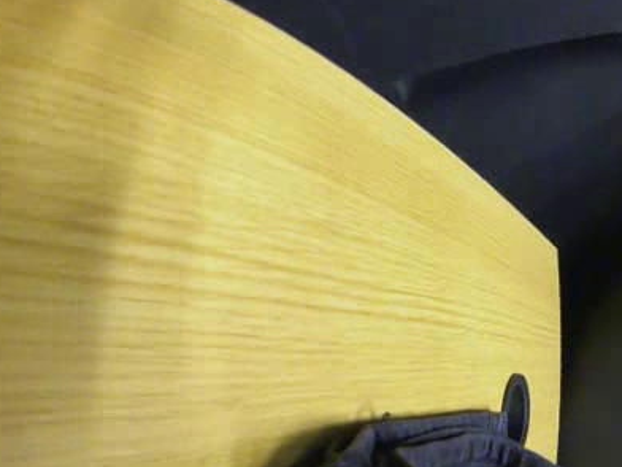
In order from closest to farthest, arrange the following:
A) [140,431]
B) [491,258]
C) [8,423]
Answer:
[8,423]
[140,431]
[491,258]

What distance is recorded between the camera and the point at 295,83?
0.167 m

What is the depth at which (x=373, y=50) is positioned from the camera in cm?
49.4

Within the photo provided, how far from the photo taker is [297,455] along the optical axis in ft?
0.429

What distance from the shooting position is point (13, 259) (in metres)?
0.088

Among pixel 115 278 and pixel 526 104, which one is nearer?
pixel 115 278

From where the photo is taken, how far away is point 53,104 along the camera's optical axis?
101mm

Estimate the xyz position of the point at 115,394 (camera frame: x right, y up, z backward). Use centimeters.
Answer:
(-4.2, -3.6, -9.6)

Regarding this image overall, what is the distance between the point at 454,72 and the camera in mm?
491

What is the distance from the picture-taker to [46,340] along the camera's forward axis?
0.290ft

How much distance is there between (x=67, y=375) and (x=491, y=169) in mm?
492

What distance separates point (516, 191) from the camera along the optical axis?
1.582 feet

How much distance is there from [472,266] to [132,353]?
0.622 ft

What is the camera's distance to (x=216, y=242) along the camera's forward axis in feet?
0.418

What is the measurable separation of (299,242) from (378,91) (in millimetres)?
430

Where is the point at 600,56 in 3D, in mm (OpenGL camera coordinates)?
(269, 221, -420)

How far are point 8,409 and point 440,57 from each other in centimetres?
50.1

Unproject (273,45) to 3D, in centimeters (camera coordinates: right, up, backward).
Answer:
(-1.3, 7.4, -16.3)

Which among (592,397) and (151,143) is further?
(592,397)

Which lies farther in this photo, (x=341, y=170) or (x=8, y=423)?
(x=341, y=170)

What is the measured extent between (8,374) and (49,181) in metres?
0.045

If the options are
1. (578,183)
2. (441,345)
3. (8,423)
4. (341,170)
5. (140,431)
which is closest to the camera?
(8,423)

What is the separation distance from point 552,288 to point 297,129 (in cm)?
30.4
